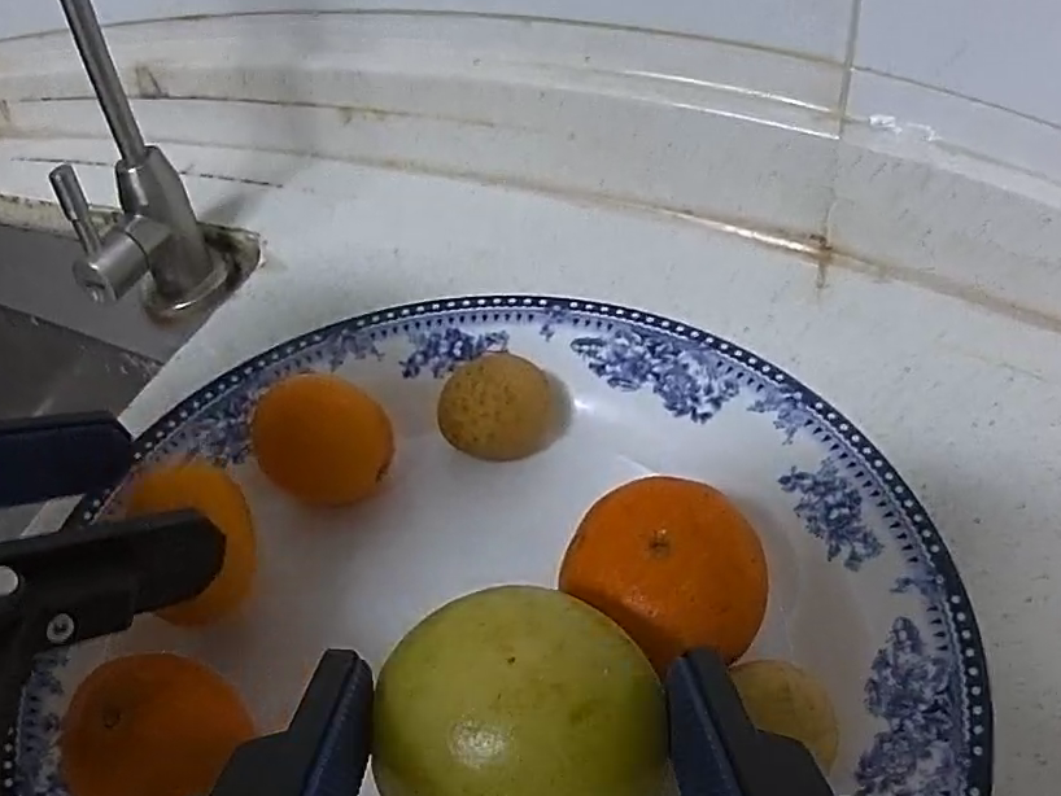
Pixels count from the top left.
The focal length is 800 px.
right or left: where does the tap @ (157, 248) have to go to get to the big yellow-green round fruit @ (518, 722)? right
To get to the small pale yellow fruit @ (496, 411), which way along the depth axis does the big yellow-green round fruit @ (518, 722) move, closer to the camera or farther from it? farther
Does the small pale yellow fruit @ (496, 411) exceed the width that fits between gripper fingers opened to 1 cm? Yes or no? yes
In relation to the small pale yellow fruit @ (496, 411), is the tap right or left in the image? left
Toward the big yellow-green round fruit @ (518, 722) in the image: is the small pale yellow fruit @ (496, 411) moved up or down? down
